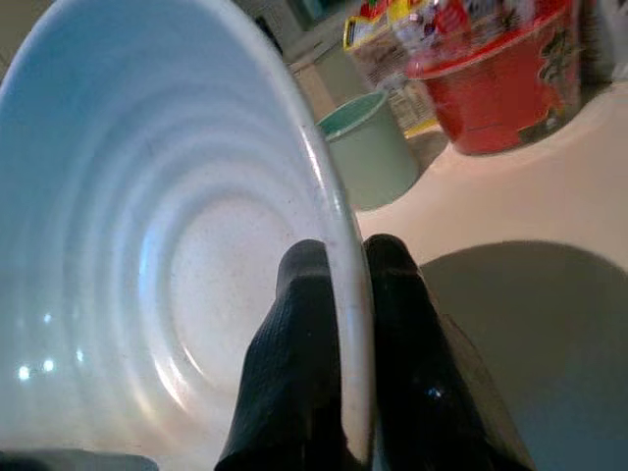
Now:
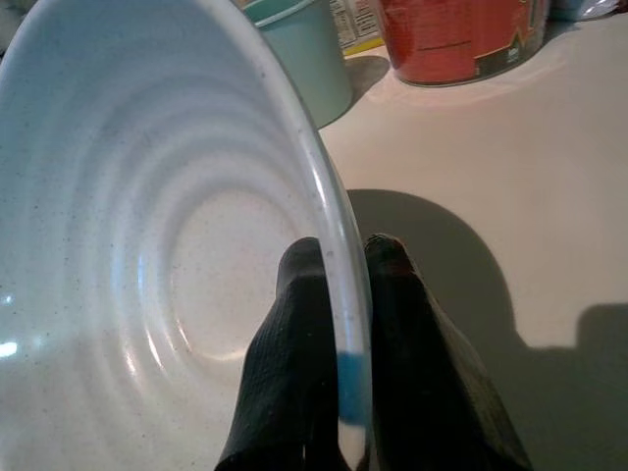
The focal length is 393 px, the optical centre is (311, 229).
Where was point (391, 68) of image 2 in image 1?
[449, 141]
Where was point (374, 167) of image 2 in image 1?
[440, 229]
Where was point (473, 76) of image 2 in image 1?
[519, 143]
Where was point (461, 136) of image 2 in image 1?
[511, 197]
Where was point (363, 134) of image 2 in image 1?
[430, 202]
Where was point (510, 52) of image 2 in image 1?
[548, 122]
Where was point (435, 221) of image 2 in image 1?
[490, 270]
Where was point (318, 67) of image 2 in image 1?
[387, 154]
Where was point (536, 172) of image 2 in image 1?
[573, 223]
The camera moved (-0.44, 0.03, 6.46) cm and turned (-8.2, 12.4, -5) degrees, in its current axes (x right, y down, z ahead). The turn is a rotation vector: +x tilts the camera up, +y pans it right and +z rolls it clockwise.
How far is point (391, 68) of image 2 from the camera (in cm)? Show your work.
Match in image 1: (449, 141)
Lens distortion: small
Corrected for the turn = (449, 141) rotated by (8.2, -12.4, 5) degrees = (372, 95)
Shift in y = 95 - 68 = 27 px
Pixels from centre = 95 - 229 = -134 px
Depth = (focal length * move down - pixels from centre * move ahead) / shift = (393 * 0.03 - (-134) * 6.46) / 27 = (11.79 - (-865.64)) / 27 = 877.43 / 27 = 32.5 cm
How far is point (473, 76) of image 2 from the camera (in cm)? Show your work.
Match in image 1: (519, 143)
Lens distortion: small
Corrected for the turn = (519, 143) rotated by (8.2, -12.4, 5) degrees = (434, 106)
Shift in x = 434 - 473 = -39 px
Pixels from centre = 434 - 311 = 123 px
Depth = (focal length * move right - pixels from centre * move ahead) / shift = (393 * (-0.44) - 123 * 6.46) / (-39) = (-172.92 - 794.58) / (-39) = -967.5 / (-39) = 24.8 cm
